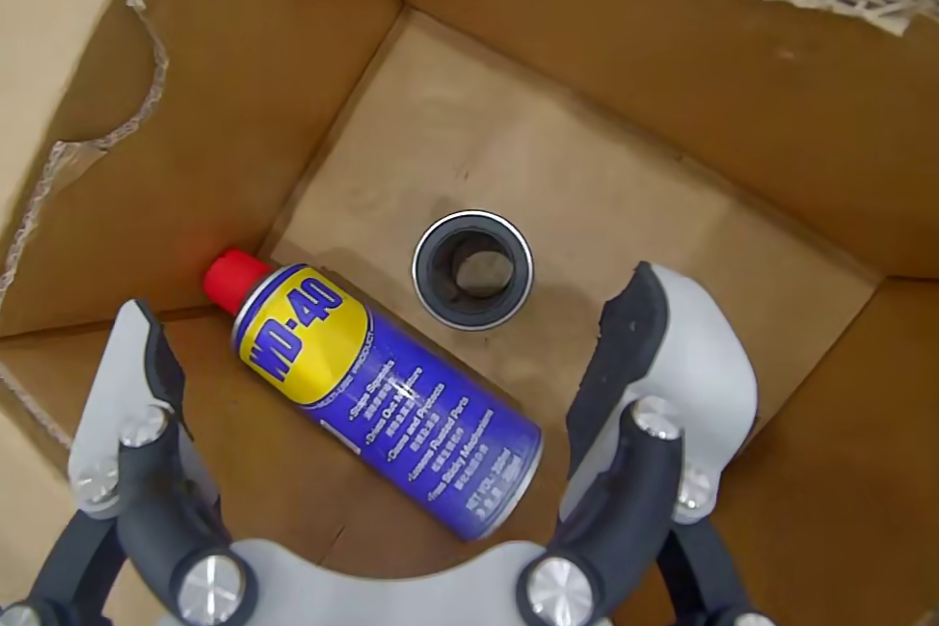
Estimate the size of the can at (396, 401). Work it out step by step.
Physical size ~ 15.7 cm
Edge pixels: (251, 289), (520, 498)
Size in the image = sqrt((520 - 251)**2 + (498 - 289)**2) = 341 px
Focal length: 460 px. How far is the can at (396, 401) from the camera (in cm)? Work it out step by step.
Depth = focal length * physical size / size in the image = 460 * 15.7 / 341 = 21.2 cm
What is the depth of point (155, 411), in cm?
8.4
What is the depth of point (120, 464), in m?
0.076
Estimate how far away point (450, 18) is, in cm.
24.5
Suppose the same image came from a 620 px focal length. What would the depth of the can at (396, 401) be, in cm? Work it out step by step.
Depth = focal length * physical size / size in the image = 620 * 15.7 / 341 = 28.5 cm
